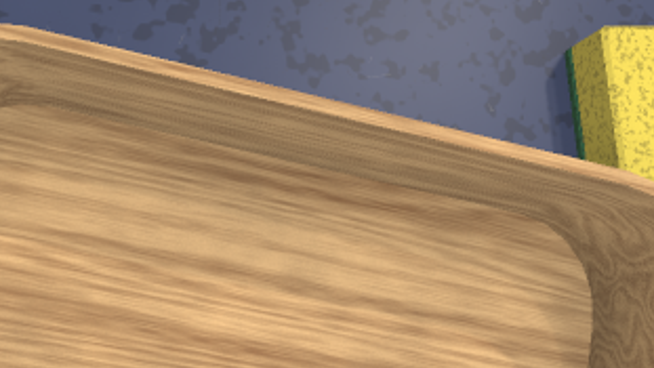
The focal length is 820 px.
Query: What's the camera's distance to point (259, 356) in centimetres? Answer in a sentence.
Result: It's about 33.3 centimetres away.
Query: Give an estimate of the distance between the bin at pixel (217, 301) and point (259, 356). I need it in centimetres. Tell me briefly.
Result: roughly 2.7 centimetres
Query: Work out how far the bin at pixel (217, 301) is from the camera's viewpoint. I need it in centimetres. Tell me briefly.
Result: 33.2 centimetres.
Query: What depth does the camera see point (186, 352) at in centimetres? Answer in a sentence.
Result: It's about 32.7 centimetres away.
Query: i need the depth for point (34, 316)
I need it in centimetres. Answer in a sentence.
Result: Point (34, 316) sits about 31.7 centimetres away.
